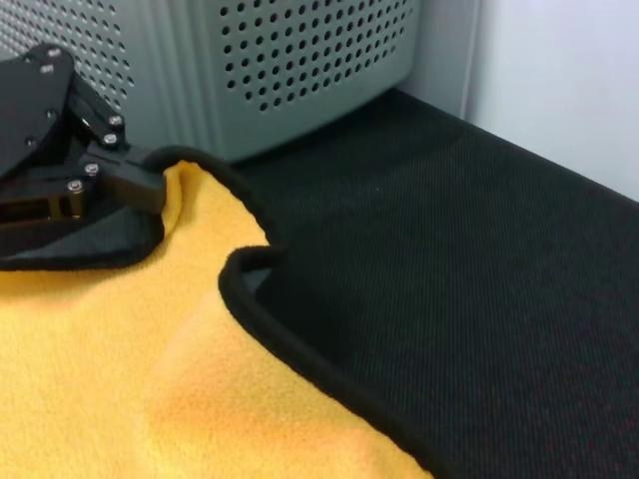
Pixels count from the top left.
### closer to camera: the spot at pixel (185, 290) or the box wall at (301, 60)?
spot at pixel (185, 290)

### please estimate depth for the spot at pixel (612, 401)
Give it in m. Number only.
0.241

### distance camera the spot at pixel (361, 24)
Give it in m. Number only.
0.391

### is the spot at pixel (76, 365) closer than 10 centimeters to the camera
No

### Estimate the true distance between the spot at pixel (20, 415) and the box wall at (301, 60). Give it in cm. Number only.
25.3

